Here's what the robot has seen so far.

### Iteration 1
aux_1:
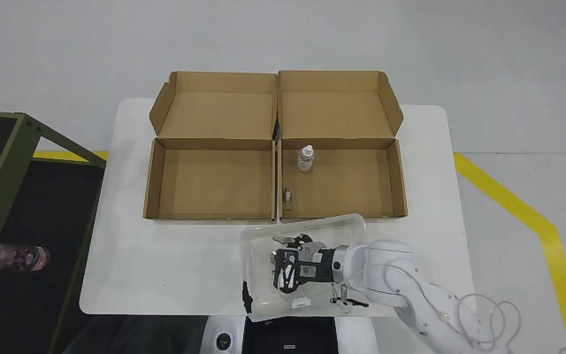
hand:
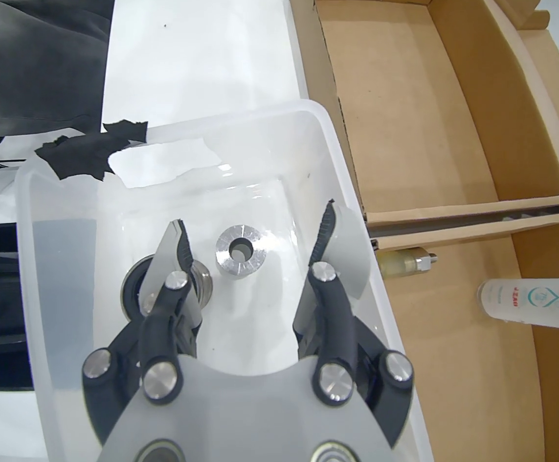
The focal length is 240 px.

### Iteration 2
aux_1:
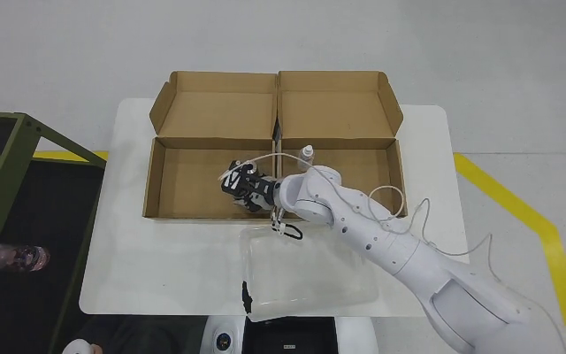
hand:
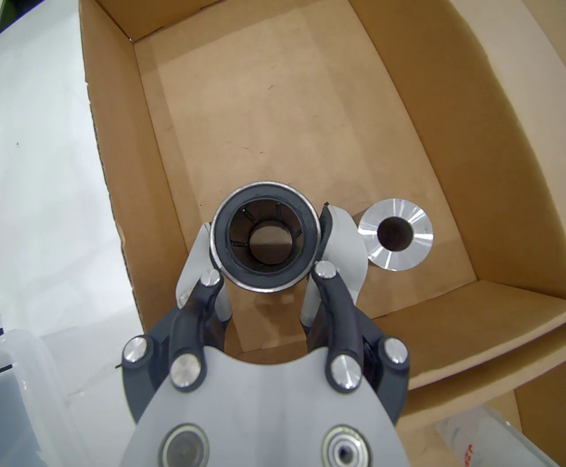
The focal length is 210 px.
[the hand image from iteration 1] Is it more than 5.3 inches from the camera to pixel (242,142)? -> Yes.
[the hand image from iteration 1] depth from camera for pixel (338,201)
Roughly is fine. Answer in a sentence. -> Pixel (338,201) sits about 6 inches away.
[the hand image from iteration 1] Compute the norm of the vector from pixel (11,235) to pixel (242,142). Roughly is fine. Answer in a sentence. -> The distance is about 23 inches.
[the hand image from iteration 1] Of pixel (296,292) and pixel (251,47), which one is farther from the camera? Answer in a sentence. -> Pixel (251,47) is further.
